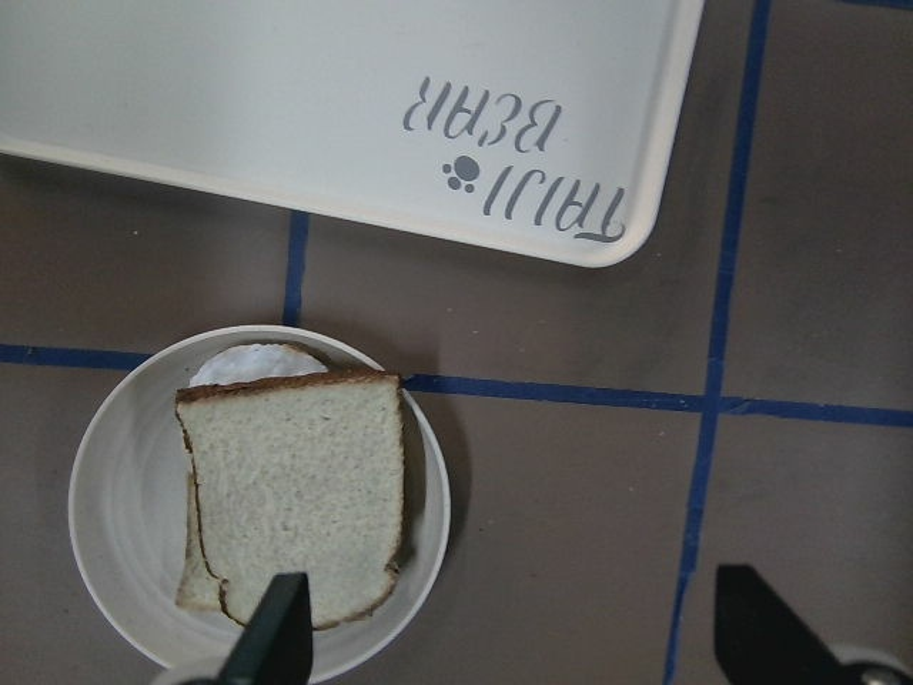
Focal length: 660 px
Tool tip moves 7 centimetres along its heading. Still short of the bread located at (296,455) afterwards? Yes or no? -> yes
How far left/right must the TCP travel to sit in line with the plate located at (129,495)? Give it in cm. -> 19.5 centimetres to the left
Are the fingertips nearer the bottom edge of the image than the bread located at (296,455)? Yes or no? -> yes
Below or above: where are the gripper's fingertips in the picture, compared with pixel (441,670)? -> above
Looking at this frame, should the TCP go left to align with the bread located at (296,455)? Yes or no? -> yes
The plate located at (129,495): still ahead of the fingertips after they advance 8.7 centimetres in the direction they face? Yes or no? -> yes
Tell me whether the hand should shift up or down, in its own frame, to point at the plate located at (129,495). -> down
